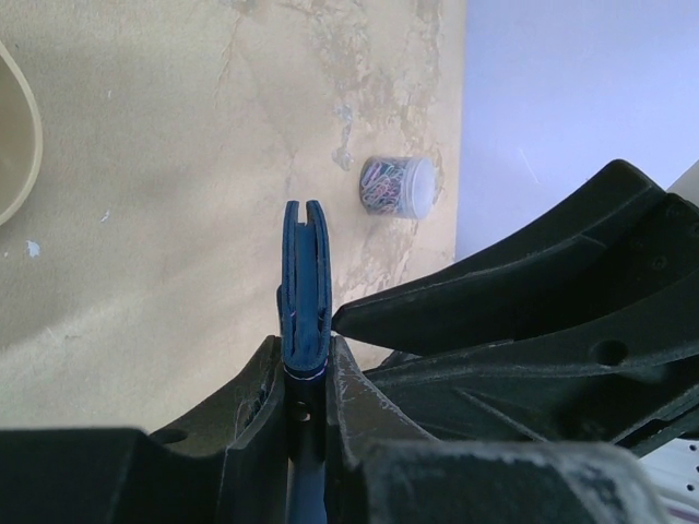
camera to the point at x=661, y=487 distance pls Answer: Close to 41.7cm.
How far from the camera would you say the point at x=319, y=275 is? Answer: 12.6cm or so.
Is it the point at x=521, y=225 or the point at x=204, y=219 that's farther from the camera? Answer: the point at x=521, y=225
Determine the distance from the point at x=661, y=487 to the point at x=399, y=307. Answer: Around 39.9cm, point to point.
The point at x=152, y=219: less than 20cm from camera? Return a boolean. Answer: False
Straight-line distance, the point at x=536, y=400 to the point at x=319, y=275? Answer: I get 8.7cm.
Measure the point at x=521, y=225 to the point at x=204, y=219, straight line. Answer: My estimate is 56.7cm.
